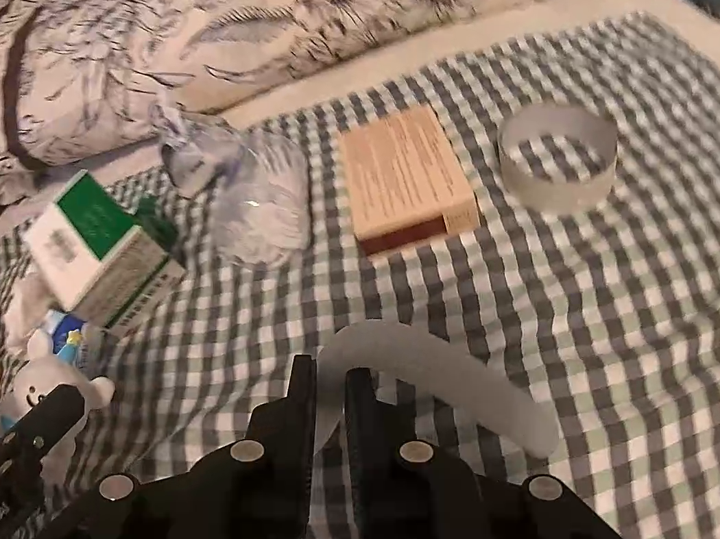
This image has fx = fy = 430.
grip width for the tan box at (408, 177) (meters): 0.07
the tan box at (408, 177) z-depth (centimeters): 25
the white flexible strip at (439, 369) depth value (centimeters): 13
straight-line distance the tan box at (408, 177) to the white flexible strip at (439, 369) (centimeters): 15
